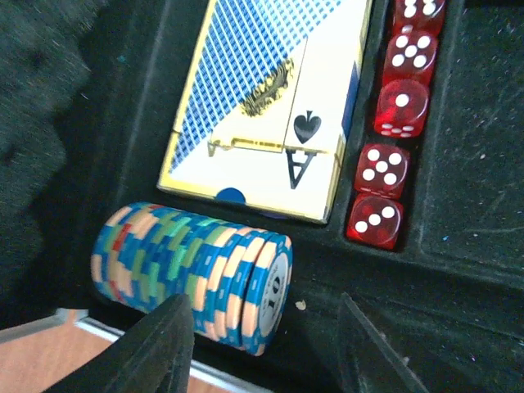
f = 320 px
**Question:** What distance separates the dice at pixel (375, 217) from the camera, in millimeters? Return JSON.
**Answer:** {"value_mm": 105}

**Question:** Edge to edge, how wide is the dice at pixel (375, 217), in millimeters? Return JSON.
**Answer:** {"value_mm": 16}

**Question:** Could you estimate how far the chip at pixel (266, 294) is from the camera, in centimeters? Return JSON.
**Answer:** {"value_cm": 10}

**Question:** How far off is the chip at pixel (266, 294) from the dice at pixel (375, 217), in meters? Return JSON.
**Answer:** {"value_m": 0.04}

